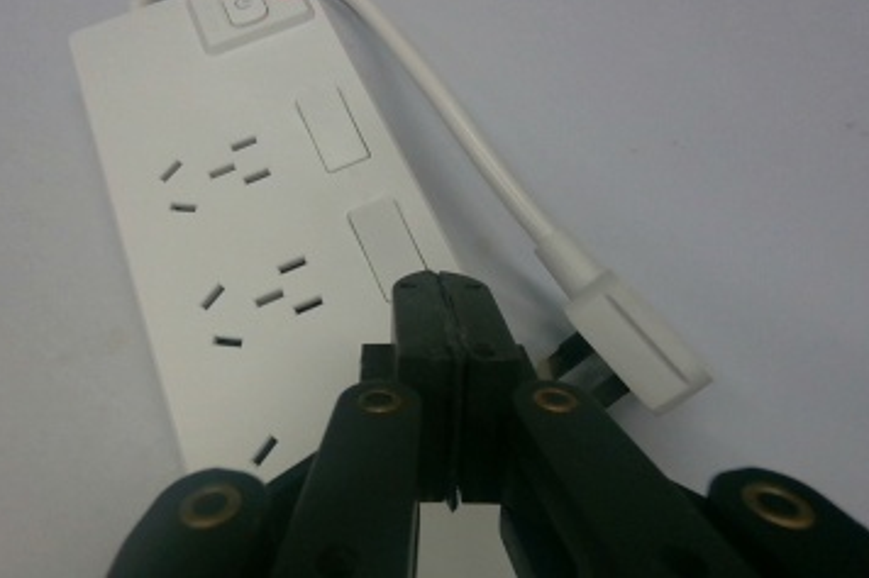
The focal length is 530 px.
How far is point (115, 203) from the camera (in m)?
0.158
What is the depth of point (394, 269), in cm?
14.4
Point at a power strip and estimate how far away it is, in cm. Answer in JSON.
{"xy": [277, 223], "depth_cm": 15.2}
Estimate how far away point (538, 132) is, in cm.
18.6
